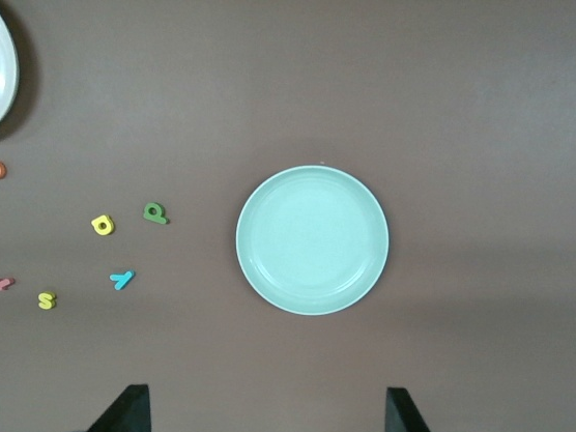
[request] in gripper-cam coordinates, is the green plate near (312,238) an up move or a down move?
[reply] That's a move up.
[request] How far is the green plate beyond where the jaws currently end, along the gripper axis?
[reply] Roughly 15.1 inches.
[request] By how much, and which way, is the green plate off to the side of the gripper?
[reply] 1.3 inches to the right.
